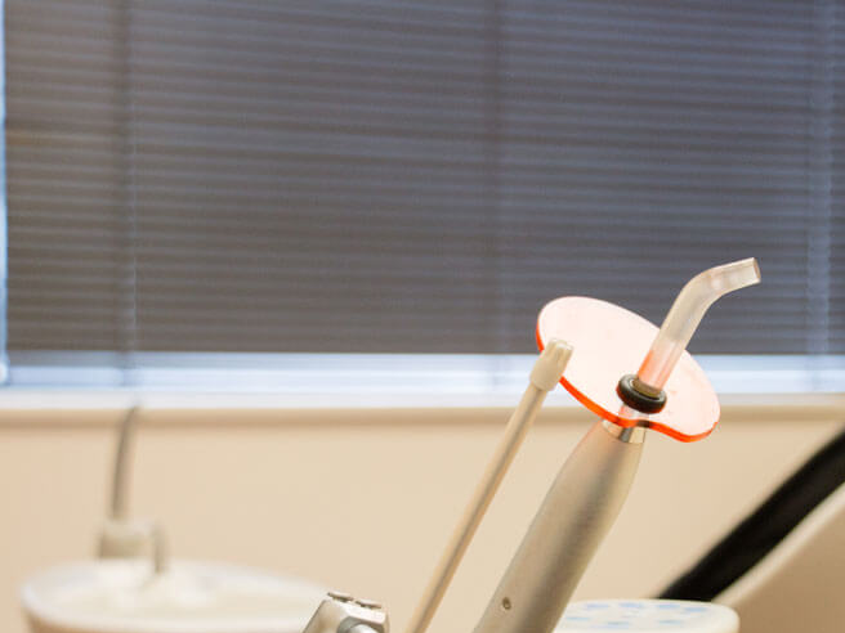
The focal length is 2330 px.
Q1. depth of the dental handpiece near x=569, y=532
Use inches. Number only.
A1. 34.5

Q2. How much length does the orange light shield have in inches? Number only.
A2. 3.1

